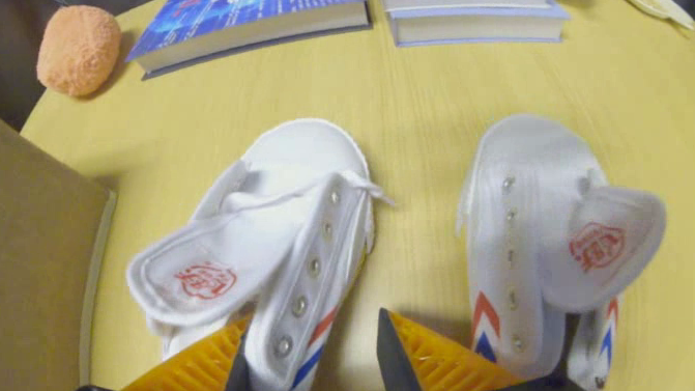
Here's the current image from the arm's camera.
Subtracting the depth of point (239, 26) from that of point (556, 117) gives -56 millimeters.
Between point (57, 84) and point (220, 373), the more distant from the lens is point (57, 84).
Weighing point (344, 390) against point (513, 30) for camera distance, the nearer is point (344, 390).
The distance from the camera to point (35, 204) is 155 millimeters.
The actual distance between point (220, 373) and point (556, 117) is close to 261 millimeters.
